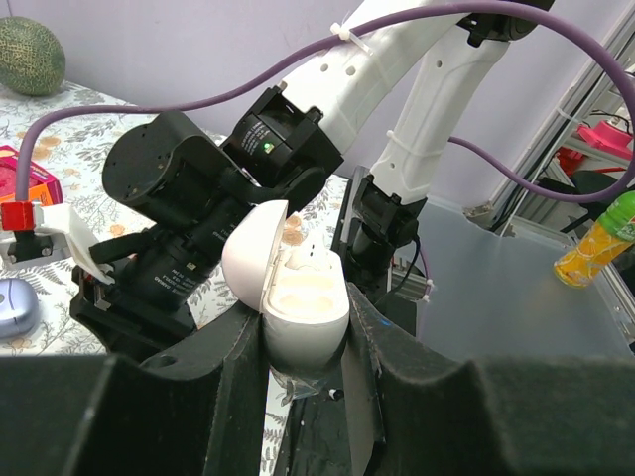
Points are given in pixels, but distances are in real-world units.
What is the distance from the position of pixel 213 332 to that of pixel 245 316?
1.3 cm

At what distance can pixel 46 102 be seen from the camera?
27.12 inches

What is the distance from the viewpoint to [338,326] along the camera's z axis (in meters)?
0.101

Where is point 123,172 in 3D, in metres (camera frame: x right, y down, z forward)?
(-0.117, -0.044, 0.243)

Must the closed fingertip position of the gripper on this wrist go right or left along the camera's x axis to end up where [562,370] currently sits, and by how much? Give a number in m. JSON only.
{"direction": "right", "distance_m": 0.023}

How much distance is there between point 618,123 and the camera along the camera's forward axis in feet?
3.989

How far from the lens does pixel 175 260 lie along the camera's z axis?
279 millimetres

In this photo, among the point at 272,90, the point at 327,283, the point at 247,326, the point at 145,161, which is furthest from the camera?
the point at 272,90

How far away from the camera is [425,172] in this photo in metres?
0.456

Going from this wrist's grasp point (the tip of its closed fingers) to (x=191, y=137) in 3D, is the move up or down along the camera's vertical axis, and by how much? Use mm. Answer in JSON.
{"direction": "up", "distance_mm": 81}

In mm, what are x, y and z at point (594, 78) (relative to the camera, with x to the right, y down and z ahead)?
(452, -258, 610)

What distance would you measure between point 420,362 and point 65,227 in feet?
0.856

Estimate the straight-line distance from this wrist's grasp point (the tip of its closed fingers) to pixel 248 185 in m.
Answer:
0.148

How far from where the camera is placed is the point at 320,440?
381 mm

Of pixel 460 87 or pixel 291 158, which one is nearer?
pixel 291 158

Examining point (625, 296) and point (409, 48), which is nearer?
point (409, 48)

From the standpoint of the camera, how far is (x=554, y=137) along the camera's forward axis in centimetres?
67.2

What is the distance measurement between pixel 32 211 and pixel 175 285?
102 millimetres

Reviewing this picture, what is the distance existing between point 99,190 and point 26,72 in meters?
0.277

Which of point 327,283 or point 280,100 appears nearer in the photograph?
point 327,283

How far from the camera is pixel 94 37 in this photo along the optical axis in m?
0.747

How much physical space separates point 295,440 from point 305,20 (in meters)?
0.642

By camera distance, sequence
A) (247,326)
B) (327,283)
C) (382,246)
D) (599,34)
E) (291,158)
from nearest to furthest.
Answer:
(247,326) → (327,283) → (291,158) → (382,246) → (599,34)

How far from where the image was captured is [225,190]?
0.268m

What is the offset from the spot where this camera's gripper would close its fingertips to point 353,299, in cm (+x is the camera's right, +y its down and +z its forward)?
(1.5, 0.0, -3.0)

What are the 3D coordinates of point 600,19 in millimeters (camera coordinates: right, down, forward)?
(445, -340, 589)

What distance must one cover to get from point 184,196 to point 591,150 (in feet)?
4.635
